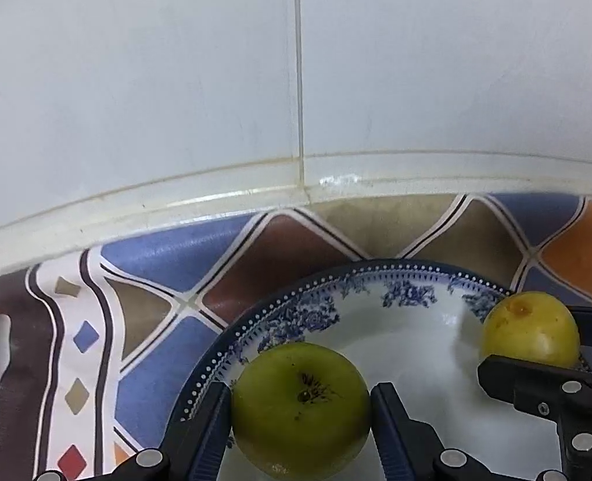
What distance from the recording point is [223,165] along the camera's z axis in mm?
179

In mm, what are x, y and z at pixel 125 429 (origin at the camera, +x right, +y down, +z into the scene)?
(-81, 85, 136)

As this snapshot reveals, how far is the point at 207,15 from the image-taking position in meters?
0.12

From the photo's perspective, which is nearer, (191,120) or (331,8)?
(331,8)

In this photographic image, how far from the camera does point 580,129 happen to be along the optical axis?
18.4cm

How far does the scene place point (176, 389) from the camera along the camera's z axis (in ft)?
0.50

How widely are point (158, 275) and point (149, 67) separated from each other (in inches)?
3.98

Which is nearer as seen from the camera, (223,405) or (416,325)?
(223,405)

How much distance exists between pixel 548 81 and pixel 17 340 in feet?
1.17

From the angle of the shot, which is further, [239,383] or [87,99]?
[87,99]

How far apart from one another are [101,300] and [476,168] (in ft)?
0.77

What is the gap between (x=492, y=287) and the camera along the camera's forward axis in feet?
0.58

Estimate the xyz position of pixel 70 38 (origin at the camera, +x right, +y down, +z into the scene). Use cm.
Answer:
(-9.5, -9.3, 11.3)

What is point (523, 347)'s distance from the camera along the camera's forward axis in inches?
4.57

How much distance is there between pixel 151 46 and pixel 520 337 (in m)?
0.19

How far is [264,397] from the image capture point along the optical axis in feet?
0.31

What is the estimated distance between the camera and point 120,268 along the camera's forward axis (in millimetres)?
163

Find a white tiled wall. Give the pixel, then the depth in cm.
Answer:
(131,80), 13.6 cm
